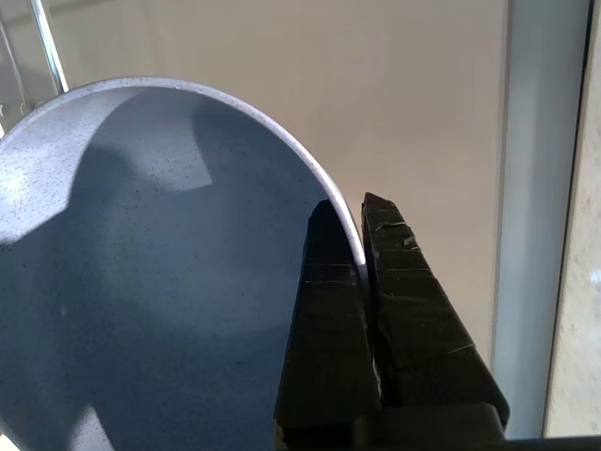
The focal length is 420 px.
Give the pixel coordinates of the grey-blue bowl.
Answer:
(125, 271)

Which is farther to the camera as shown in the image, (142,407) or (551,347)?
(551,347)

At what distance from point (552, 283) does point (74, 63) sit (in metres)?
0.41

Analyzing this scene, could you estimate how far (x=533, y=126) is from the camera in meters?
0.20

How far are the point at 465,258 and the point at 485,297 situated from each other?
0.03 metres

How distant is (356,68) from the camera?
0.25m

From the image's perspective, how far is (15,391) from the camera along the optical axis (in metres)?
0.12

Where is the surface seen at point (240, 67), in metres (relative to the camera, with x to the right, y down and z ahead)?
(-0.041, -0.109, 0.290)

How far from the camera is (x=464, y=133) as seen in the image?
0.757 ft

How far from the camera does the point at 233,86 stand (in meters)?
0.30

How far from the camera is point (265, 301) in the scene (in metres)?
0.15

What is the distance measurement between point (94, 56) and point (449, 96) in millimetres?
295

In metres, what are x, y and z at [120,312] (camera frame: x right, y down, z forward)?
(-0.063, 0.031, 0.148)

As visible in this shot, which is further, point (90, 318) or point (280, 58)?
point (280, 58)

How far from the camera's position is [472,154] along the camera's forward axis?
232 mm

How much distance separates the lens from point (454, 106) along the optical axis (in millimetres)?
228

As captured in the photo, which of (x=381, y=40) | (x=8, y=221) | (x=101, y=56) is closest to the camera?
(x=8, y=221)

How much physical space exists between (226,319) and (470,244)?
168 millimetres
